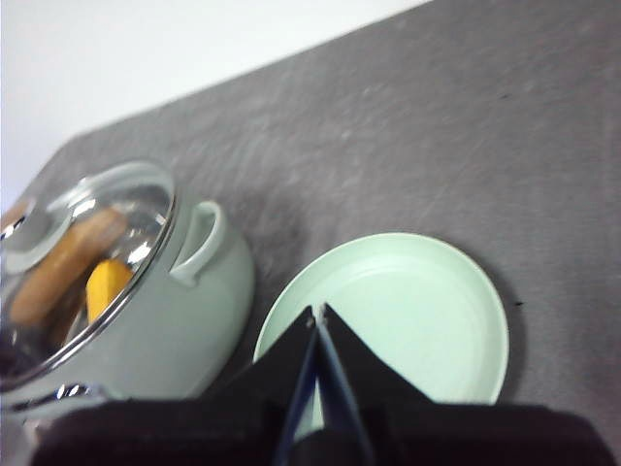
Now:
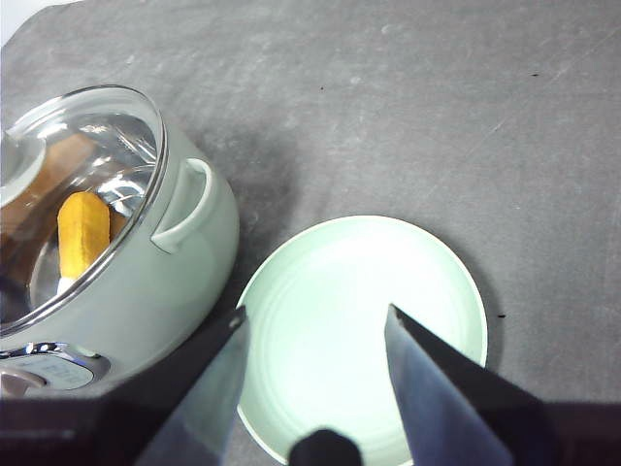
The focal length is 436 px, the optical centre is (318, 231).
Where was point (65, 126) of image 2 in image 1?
[92, 204]
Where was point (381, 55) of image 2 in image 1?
[367, 111]
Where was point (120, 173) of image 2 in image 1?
[145, 241]
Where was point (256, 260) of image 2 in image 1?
[274, 298]
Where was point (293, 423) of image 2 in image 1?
hidden
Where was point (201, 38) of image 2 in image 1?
[209, 131]
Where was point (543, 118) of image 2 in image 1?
[520, 128]
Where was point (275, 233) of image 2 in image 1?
[289, 273]
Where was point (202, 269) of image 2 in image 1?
[221, 306]
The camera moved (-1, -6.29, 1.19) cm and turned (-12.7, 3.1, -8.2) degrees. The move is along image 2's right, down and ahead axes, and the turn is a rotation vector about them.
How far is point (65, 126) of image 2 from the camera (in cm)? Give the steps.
Match in image 1: (92, 204)
Lens distortion: small
Corrected for the turn = (92, 204) rotated by (12.7, -3.1, 8.2) degrees = (63, 65)
Disparity in y = 65 - 126 = -61 px
Pixels from centre = 65 - 231 = -166 px
Depth = (focal length * move down - pixels from centre * move ahead) / disparity = (436 * (-6.29) - (-166) * 1.19) / (-61) = (-2742.44 - (-197.54)) / (-61) = -2544.9 / (-61) = 41.7 cm
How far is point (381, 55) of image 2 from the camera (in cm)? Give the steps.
Match in image 1: (367, 111)
Lens distortion: small
Corrected for the turn = (367, 111) rotated by (12.7, -3.1, 8.2) degrees = (372, 7)
Disparity in y = 7 - 55 = -48 px
Pixels from centre = 7 - 231 = -224 px
Depth = (focal length * move down - pixels from centre * move ahead) / disparity = (436 * (-6.29) - (-224) * 1.19) / (-48) = (-2742.44 - (-266.56)) / (-48) = -2475.88 / (-48) = 51.6 cm
